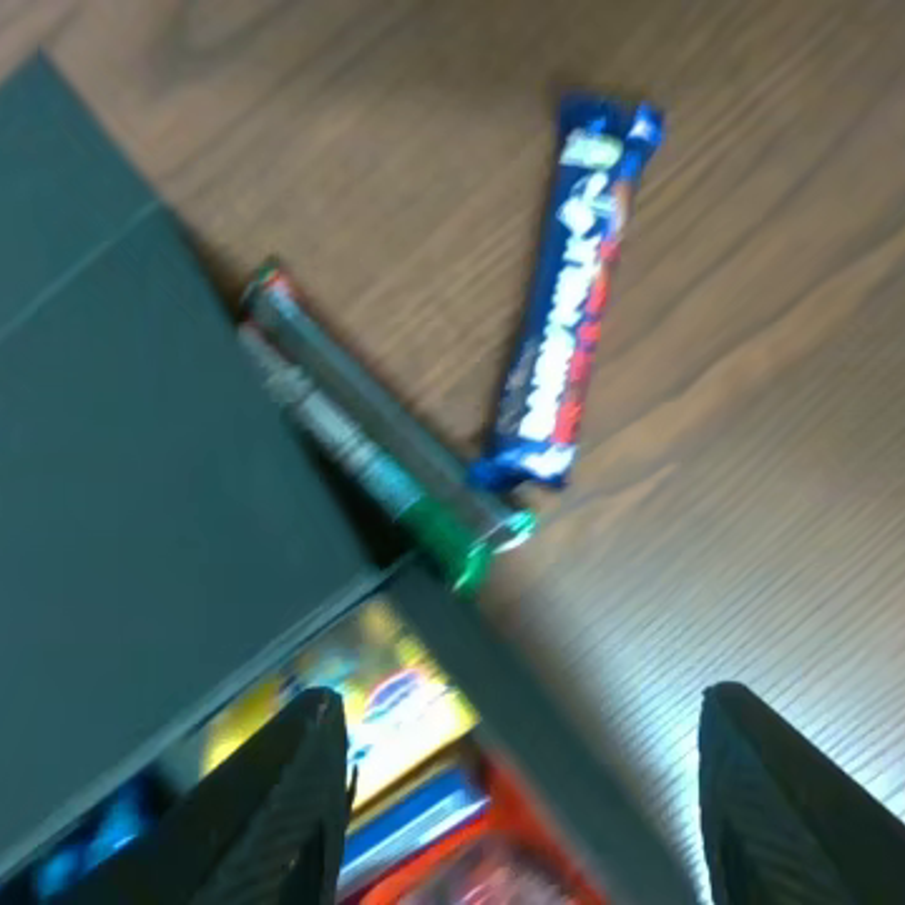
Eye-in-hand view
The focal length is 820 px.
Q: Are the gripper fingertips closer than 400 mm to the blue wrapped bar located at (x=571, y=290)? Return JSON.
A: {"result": true}
